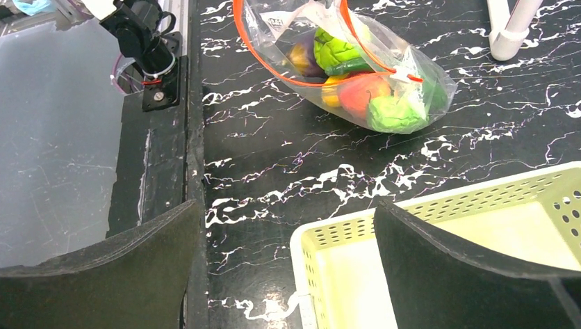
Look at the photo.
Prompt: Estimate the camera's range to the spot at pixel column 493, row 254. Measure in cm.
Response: 8.2 cm

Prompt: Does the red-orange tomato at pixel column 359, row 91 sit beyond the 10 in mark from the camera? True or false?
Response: true

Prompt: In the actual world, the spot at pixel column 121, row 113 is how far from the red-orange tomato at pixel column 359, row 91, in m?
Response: 0.444 m

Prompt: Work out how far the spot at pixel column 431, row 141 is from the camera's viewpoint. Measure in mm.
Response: 408 mm

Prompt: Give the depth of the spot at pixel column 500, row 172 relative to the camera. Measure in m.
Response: 0.370 m

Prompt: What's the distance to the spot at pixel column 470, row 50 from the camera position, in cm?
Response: 46.5 cm

